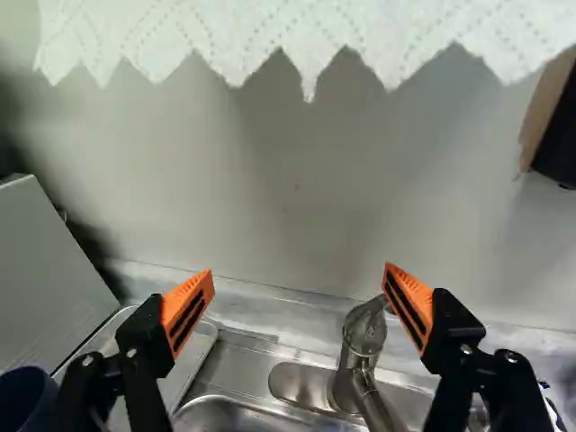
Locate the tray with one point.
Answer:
(180, 364)

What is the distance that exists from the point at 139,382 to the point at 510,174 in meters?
0.346

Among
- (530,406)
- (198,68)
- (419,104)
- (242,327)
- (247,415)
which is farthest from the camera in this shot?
(242,327)

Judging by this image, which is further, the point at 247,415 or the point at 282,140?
the point at 247,415

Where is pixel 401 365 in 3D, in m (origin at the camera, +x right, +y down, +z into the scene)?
(0.183, 0.245, 0.370)

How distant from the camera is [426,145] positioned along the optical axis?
0.229 meters

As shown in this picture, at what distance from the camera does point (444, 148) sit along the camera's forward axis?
226 mm

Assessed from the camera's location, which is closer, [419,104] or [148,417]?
[148,417]

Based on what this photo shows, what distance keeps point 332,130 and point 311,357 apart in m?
0.370

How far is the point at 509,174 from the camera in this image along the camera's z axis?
8.84 inches

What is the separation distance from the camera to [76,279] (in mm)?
369

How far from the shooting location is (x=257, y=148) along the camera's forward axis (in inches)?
10.78

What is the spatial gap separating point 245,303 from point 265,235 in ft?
0.511

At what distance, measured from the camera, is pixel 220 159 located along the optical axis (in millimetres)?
295

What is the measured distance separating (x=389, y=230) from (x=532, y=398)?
0.726 ft

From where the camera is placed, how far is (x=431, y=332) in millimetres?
116

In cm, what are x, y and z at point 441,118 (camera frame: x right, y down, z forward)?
(14.5, -10.6, 21.4)

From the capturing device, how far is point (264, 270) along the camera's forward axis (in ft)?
1.283
